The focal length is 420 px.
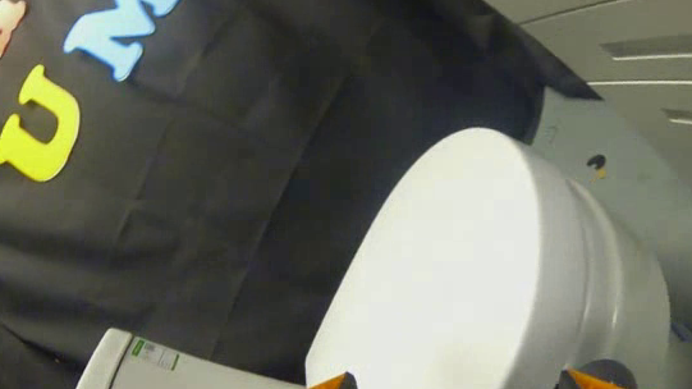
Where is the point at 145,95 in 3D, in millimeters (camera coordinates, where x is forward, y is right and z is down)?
(932, -514, -272)

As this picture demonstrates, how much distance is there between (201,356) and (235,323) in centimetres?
14.9

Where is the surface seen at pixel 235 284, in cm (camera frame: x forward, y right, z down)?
(96.2, -27.2, 23.8)

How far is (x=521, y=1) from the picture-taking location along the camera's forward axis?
0.278 meters

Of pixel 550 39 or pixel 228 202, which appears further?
pixel 228 202

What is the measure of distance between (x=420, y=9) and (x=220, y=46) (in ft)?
1.636

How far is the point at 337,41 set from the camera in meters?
0.941

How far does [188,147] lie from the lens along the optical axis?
943 mm

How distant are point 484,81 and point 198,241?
0.828 m

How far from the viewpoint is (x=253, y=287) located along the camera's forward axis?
965mm

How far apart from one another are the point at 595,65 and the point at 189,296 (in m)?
0.978

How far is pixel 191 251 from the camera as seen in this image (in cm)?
95.4

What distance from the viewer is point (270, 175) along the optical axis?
0.954m

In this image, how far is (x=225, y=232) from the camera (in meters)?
0.956

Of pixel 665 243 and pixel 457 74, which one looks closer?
pixel 665 243

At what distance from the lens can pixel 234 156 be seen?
0.948 metres

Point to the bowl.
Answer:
(626, 311)

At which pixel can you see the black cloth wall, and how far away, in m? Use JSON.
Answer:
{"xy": [210, 177], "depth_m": 0.949}

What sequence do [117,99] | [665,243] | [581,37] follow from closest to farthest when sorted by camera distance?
[581,37]
[665,243]
[117,99]
